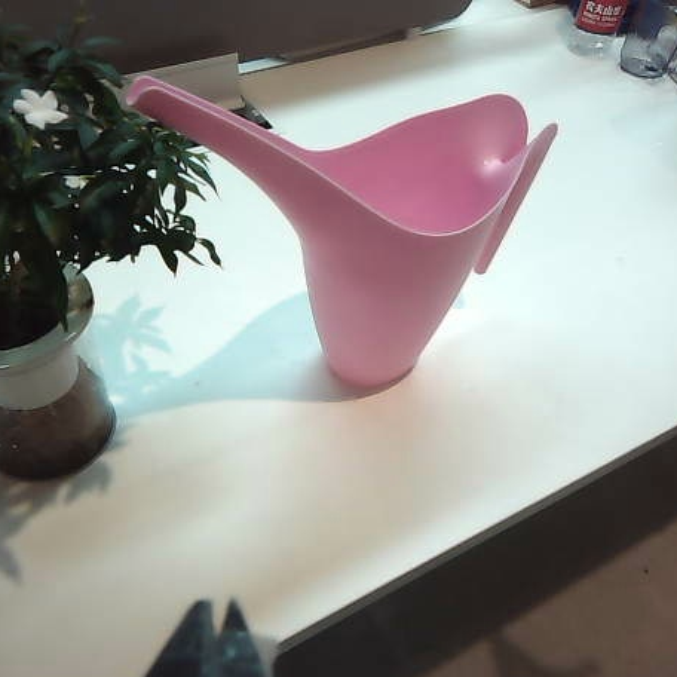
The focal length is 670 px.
Give me the side offset to the can near 389,251, measured from the fingertips. I need it in meters.
Answer:
0.075 m to the right.
How far ahead of your fingertips is the can near 389,251, counting only the way the gripper faces? I need it in meters.
Answer:
0.352 m.
